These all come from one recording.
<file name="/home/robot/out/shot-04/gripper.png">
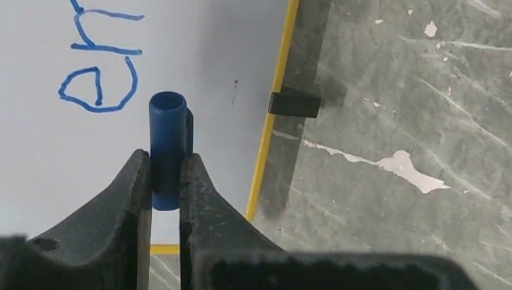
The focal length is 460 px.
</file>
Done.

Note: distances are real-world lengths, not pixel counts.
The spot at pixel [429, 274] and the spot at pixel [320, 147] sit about 270 mm from each other.
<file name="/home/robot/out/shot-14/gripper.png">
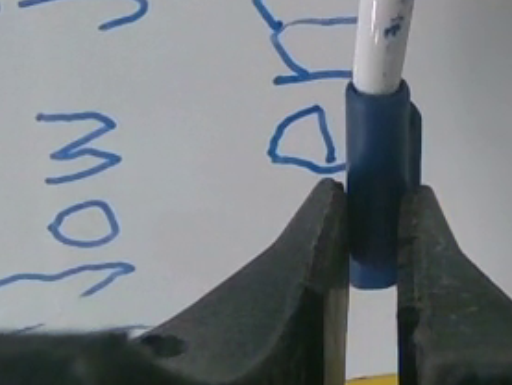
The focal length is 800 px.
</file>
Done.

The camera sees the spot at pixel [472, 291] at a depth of 88 mm.
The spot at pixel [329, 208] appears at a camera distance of 121 mm.
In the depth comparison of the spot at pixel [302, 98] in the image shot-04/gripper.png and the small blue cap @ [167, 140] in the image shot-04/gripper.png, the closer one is the small blue cap @ [167, 140] in the image shot-04/gripper.png.
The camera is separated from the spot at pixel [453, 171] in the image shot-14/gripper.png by 285 mm.
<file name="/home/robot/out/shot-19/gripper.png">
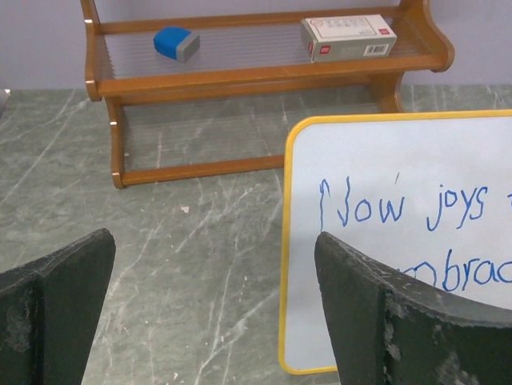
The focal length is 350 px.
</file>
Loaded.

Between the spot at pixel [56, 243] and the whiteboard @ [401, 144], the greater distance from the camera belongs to the spot at pixel [56, 243].
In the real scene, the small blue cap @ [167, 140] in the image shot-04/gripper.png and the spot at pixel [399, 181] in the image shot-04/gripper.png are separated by 191 mm, point to point.
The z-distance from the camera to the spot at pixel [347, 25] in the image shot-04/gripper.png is 286 mm.
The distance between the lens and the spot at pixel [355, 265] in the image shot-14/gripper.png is 98 mm.
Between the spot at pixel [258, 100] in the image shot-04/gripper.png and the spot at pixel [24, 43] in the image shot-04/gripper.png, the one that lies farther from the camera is the spot at pixel [258, 100] in the image shot-04/gripper.png.
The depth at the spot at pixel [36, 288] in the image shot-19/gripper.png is 82 mm.
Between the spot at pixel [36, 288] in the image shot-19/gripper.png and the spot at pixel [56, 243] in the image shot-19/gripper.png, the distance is 436 mm.
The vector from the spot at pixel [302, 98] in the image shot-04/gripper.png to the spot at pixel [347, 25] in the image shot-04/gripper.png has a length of 55 mm.
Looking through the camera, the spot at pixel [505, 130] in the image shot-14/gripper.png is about 282 mm away.
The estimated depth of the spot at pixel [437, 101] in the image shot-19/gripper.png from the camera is 699 mm.
